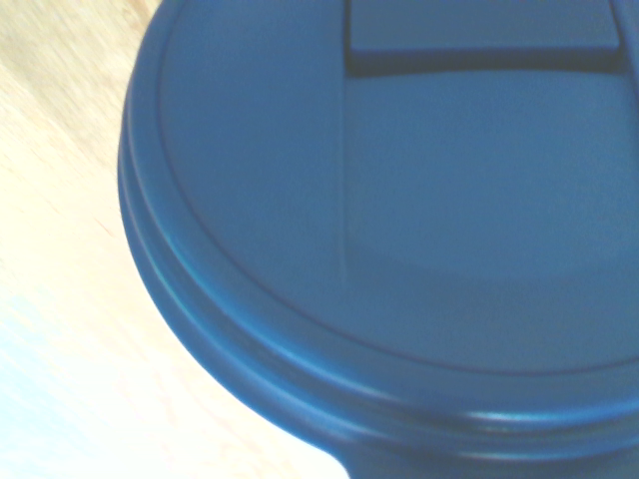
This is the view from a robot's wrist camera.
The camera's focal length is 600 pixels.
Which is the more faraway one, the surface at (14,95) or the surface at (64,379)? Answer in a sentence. For the surface at (14,95) versus the surface at (64,379), the deeper object is the surface at (64,379).
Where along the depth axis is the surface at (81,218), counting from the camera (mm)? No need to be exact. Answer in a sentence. From where the picture was taken, the surface at (81,218) is about 335mm away.
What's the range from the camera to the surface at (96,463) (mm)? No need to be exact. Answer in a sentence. The z-distance from the camera to the surface at (96,463) is 451mm.
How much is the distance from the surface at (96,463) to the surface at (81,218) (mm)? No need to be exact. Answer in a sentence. In the real scene, the surface at (96,463) and the surface at (81,218) are separated by 215mm, point to point.
